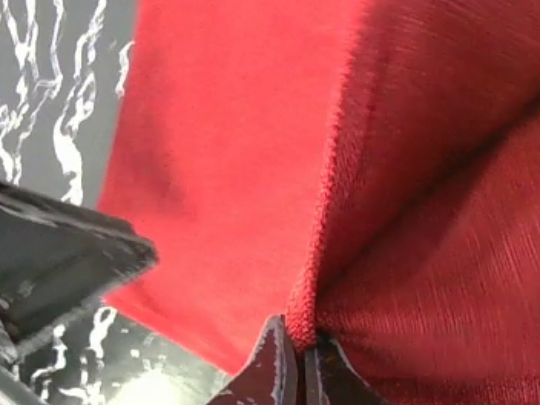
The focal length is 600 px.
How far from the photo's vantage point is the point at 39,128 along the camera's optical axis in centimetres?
38.9

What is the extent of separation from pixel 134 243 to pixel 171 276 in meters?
0.066

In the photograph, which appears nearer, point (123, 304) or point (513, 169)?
point (513, 169)

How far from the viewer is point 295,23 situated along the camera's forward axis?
29.3cm

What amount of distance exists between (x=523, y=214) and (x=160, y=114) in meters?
0.206

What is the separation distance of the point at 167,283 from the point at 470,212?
7.60 inches

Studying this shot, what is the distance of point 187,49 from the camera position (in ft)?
1.071

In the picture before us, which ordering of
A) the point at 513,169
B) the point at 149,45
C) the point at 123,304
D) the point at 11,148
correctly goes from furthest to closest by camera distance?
the point at 11,148
the point at 123,304
the point at 149,45
the point at 513,169

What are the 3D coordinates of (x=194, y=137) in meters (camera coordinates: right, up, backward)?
(-0.040, 0.034, -0.330)

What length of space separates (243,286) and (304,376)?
0.217 m

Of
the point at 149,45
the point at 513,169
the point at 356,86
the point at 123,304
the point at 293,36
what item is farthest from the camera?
the point at 123,304

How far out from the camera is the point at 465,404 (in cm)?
15.2

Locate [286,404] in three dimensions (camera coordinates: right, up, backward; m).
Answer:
(0.002, -0.031, -0.090)

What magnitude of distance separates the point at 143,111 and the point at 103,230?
9.5 cm

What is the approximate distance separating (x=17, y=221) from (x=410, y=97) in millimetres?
165

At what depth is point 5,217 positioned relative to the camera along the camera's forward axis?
0.816 ft

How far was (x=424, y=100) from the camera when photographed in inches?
7.71

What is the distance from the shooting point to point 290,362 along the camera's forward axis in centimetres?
10.9

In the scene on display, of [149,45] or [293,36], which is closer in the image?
[293,36]

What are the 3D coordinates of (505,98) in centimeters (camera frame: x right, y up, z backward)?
(8.4, 3.7, -21.3)

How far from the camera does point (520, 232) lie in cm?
20.7

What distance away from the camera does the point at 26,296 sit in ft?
0.848

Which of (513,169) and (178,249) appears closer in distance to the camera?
(513,169)
